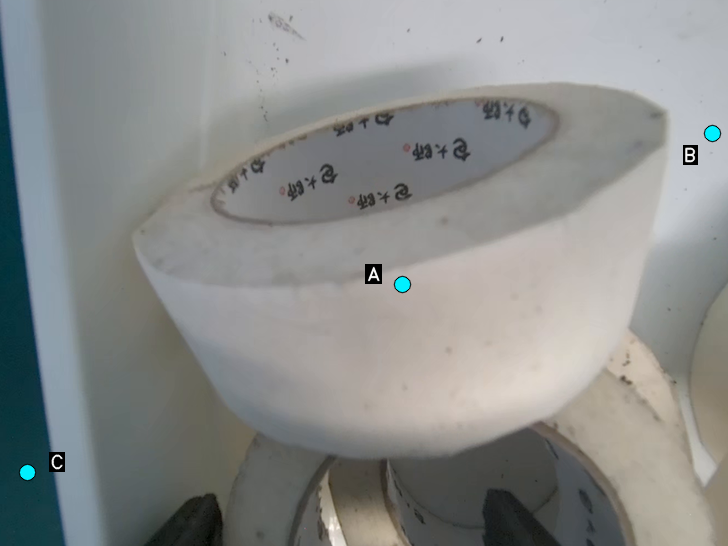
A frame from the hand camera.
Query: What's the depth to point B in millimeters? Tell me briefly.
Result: It's roughly 147 mm from the lens.
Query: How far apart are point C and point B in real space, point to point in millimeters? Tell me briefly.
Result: Approximately 319 mm.
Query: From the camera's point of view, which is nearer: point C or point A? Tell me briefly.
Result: Point A is closer to the camera.
